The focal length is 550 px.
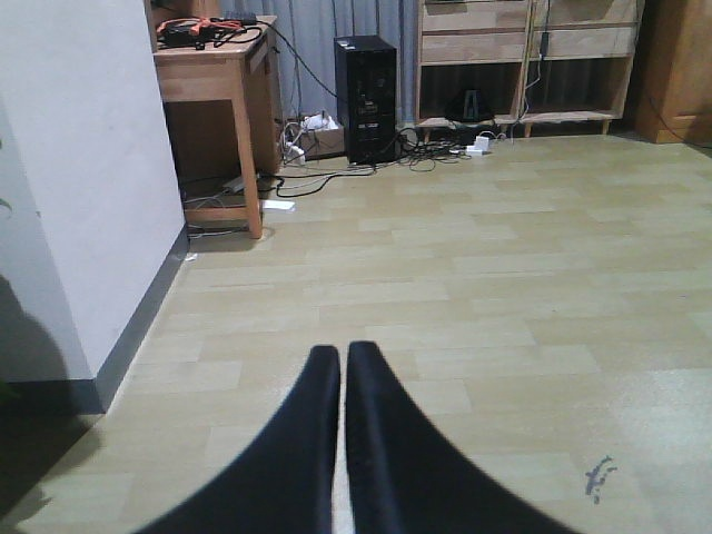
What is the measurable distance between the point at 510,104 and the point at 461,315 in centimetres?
199.7

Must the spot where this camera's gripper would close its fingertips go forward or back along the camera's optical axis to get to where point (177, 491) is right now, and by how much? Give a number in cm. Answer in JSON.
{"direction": "forward", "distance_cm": 104.2}

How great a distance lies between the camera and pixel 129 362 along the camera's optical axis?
152.1 cm

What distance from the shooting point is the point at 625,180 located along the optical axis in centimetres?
258.5

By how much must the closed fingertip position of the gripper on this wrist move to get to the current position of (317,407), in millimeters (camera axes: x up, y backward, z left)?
(4, 32, 5)

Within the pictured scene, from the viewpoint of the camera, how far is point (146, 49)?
5.769ft

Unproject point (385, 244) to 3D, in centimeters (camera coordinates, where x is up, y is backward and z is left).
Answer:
(-0.1, -211.3, -15.8)

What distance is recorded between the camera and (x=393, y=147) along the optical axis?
2898mm

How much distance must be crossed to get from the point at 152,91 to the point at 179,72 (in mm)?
150

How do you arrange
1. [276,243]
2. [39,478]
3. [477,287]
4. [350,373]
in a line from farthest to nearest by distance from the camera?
[276,243] > [477,287] > [39,478] > [350,373]

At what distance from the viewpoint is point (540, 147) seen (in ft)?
10.071

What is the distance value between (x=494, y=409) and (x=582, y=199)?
1.411 m

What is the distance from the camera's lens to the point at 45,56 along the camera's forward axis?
1148 millimetres

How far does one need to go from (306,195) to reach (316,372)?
8.219 ft

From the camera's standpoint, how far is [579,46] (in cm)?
296.4

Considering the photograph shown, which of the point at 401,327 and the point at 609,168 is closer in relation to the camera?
the point at 401,327

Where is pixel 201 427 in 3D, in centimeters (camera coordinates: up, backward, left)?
(-43.8, -131.7, 33.9)

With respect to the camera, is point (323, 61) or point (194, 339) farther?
point (323, 61)

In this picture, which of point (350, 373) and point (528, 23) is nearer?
point (350, 373)

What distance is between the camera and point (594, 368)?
4.757ft

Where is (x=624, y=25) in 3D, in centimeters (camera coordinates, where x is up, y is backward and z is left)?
(115.3, -292.0, -147.3)

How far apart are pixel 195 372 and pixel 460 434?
0.712m

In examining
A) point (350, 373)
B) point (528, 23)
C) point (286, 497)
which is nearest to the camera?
point (286, 497)

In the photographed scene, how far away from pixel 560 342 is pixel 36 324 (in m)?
1.333

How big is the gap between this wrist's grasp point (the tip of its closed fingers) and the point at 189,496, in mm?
1185

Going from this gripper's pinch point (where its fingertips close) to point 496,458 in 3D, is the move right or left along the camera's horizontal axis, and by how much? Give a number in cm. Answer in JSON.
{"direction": "right", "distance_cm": 33.0}

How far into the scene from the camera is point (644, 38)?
3.067 m
